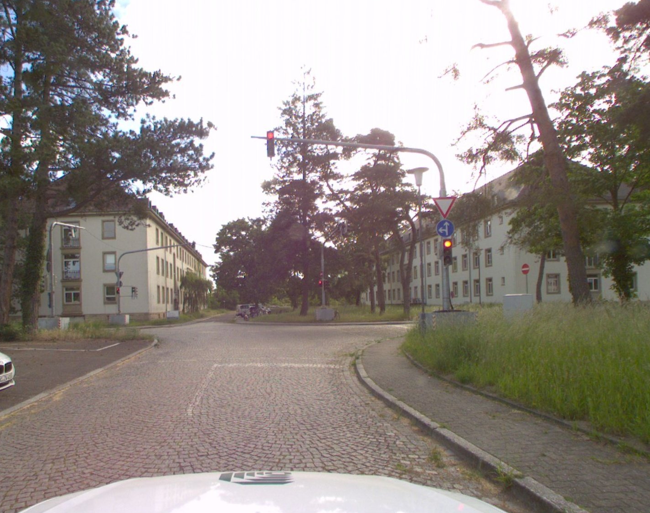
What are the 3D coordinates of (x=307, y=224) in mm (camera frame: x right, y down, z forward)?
(-1907, -2860, 41474)

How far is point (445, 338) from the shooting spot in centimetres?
1032

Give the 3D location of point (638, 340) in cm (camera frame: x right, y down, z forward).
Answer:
(333, 93, 541)

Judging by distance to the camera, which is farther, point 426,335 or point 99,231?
point 99,231

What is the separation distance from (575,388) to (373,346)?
10053mm

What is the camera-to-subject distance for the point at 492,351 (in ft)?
27.7

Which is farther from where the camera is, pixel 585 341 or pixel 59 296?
pixel 59 296

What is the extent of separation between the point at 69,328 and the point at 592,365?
22.6 meters

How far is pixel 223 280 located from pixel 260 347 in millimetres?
41717

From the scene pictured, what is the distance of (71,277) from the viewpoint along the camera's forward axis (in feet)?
144

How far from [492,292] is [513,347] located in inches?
2048

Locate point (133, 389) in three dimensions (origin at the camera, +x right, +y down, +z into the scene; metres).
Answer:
(-3.66, 2.49, 7.77)

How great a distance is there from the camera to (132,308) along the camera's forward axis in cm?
4469

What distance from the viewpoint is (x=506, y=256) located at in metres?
54.5

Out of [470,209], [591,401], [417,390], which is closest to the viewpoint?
[591,401]

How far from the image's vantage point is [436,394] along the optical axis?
7199 mm

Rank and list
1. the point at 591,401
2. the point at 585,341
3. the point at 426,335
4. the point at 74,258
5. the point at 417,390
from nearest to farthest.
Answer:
the point at 591,401, the point at 585,341, the point at 417,390, the point at 426,335, the point at 74,258

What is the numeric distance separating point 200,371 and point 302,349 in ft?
18.7

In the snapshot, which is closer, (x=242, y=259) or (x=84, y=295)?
(x=84, y=295)

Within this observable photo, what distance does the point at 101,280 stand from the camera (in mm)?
44417

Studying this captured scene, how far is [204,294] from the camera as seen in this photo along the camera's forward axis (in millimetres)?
67281

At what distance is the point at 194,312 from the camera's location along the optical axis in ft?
213

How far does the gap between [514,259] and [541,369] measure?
49385 millimetres
